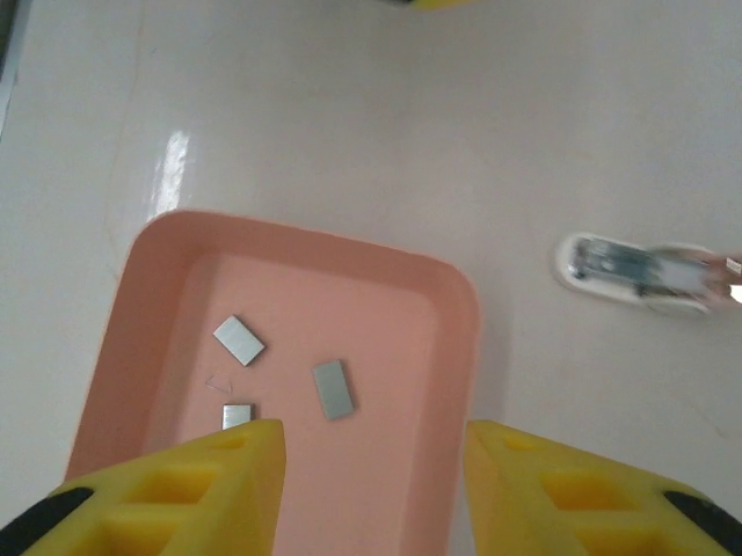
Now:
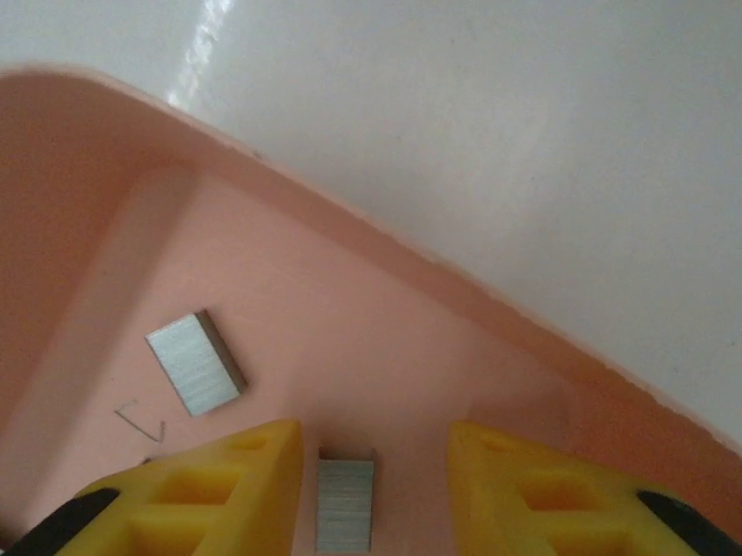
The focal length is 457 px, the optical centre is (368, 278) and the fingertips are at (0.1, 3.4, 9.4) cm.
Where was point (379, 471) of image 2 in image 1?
[348, 368]
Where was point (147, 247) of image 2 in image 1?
[204, 294]
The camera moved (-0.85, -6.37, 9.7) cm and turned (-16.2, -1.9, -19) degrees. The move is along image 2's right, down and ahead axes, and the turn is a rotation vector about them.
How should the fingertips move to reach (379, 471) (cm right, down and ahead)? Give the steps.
In image 1: (348, 368)
Lens distortion: small
Without the rotation = (348, 368) rotated by (16.2, 1.9, 19) degrees = (357, 231)
Parallax in y = 231 - 471 = -240 px
Pixels from centre = 231 - 278 = -47 px
Depth = (focal length · move down - pixels from centre · move ahead) / parallax = (457 · (-6.37) - (-47) · 9.7) / (-240) = (-2911.09 - (-455.9)) / (-240) = -2455.19 / (-240) = 10.2 cm
Right of the camera = (x - centre x) · depth / focal length = (379 - 368) · 10.2 / 457 = 0.2 cm
Down from the camera = (y - centre y) · depth / focal length = (471 - 278) · 10.2 / 457 = 4.3 cm
From the fingertips = (right, down, depth) - fingertips = (0.2, 4.3, 10.2) - (0.1, 3.4, 9.4) = (0.1, 0.9, 0.8) cm
Between the fingers? maybe
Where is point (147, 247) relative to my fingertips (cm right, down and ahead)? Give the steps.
In image 1: (204, 294)
Lens distortion: small
Without the rotation = (204, 294) rotated by (16.2, 1.9, 19) degrees = (239, 111)
Parallax in y = 111 - 247 = -136 px
Pixels from centre = 111 - 278 = -167 px
Depth = (focal length · move down - pixels from centre · move ahead) / parallax = (457 · (-6.37) - (-167) · 9.7) / (-136) = (-2911.09 - (-1619.9)) / (-136) = -1291.19 / (-136) = 9.5 cm
Right of the camera = (x - centre x) · depth / focal length = (147 - 368) · 9.5 / 457 = -4.6 cm
Down from the camera = (y - centre y) · depth / focal length = (247 - 278) · 9.5 / 457 = -0.6 cm
From the fingertips = (right, down, depth) - fingertips = (-4.6, -0.6, 9.5) - (0.1, 3.4, 9.4) = (-4.7, -4.0, 0.1) cm
Between the fingers? no
